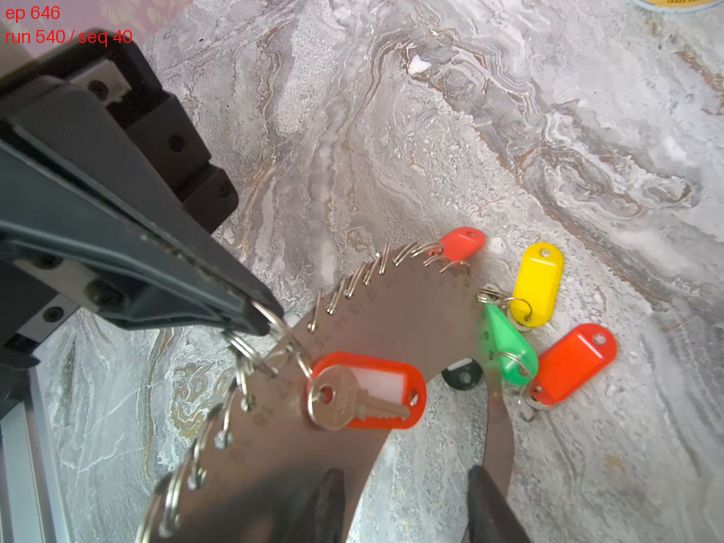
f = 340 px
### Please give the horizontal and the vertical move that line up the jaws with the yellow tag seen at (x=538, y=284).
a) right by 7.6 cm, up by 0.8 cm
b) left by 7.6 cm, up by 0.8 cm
a)

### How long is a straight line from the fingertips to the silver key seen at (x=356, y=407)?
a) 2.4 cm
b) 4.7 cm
a)

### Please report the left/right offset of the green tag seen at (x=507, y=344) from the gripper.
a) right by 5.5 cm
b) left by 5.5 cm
a)

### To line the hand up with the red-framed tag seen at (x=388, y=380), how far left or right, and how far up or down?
Left by 0.3 cm, up by 1.3 cm

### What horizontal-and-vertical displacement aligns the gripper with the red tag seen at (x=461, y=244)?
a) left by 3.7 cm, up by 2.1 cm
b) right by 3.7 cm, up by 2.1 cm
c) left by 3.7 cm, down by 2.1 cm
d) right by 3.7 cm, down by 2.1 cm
b)

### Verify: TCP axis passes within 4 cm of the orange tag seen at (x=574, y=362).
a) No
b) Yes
a)

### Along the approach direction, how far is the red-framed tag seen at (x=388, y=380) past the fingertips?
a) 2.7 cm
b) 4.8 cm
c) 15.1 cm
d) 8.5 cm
a)

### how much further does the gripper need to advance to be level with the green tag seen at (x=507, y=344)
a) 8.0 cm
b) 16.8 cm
a)

